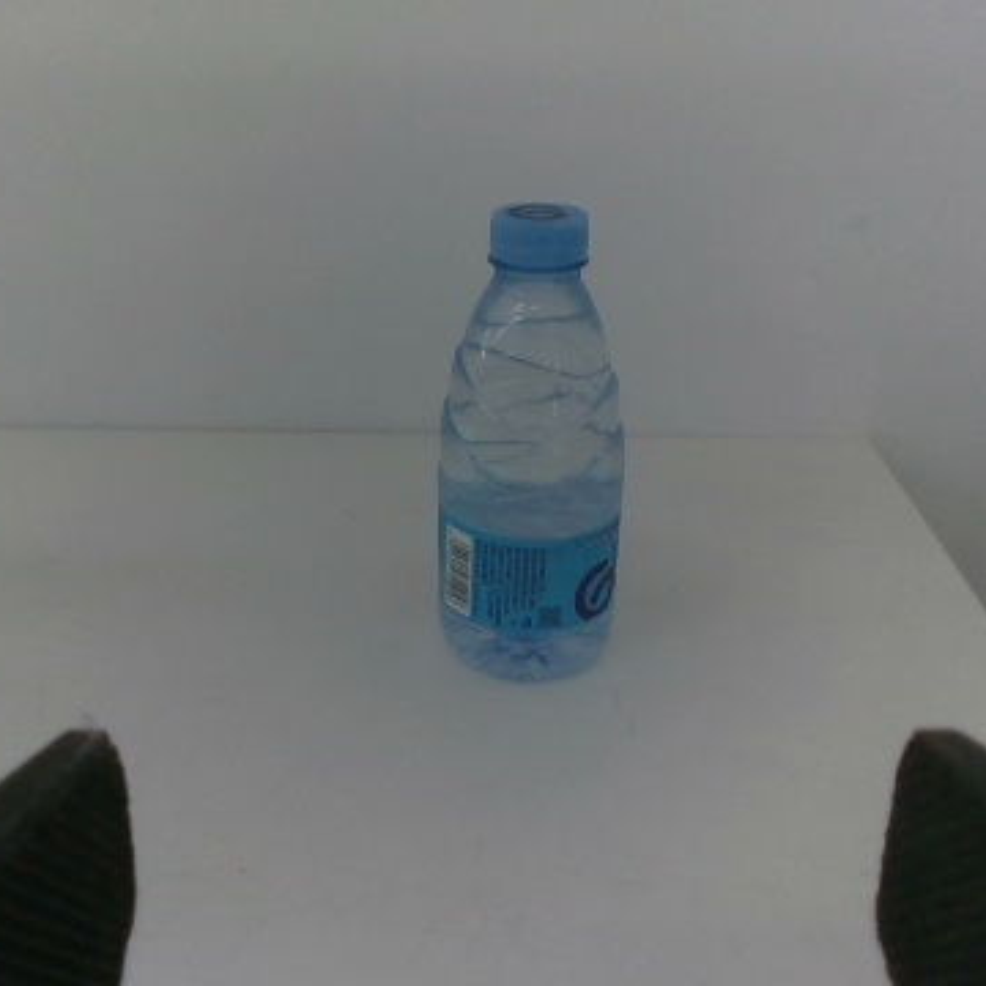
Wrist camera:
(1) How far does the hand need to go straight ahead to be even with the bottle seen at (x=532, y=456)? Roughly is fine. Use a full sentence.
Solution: Along the gripper's pointing direction, the bottle seen at (x=532, y=456) lies ahead of the fingertips by 29 cm.
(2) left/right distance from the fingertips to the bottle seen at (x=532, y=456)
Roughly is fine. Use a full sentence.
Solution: The left/right gap between the gripper fingers and the bottle seen at (x=532, y=456) measures 2 cm right.
